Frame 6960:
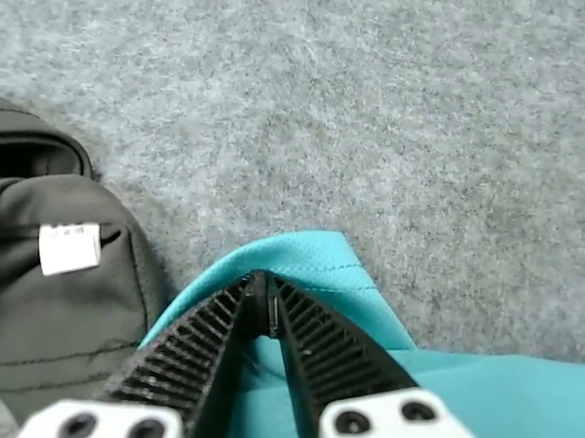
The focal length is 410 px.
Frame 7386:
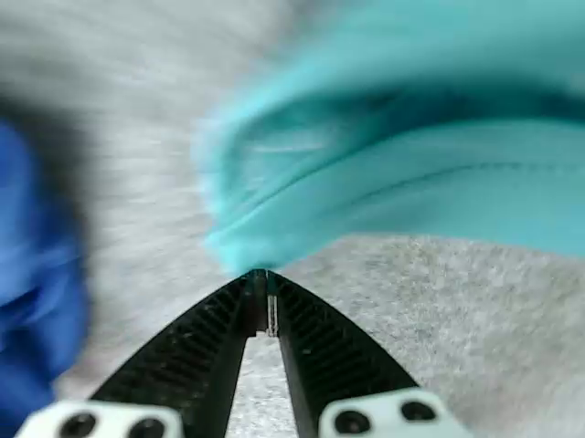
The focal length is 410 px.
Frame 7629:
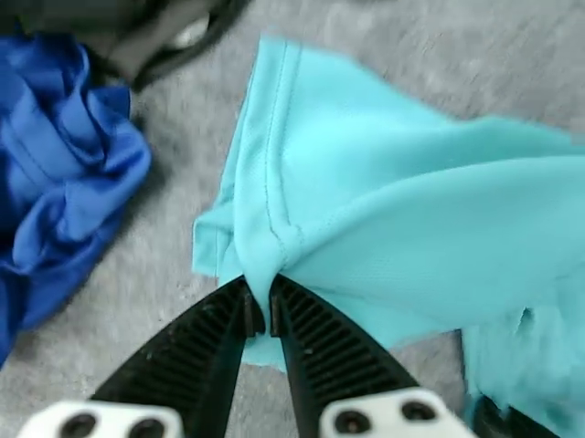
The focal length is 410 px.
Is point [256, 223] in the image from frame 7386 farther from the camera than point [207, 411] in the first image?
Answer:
Yes.
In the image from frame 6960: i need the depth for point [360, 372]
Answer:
87 mm.
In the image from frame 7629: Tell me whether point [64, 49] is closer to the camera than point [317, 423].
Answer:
No.
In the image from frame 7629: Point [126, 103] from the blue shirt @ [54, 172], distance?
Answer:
41 mm.
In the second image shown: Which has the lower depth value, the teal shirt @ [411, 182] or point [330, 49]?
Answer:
Point [330, 49].
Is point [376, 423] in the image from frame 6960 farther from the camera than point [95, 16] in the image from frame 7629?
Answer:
No.
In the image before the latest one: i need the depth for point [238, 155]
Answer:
112 mm.
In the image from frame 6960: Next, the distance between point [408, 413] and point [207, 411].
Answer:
38 mm.
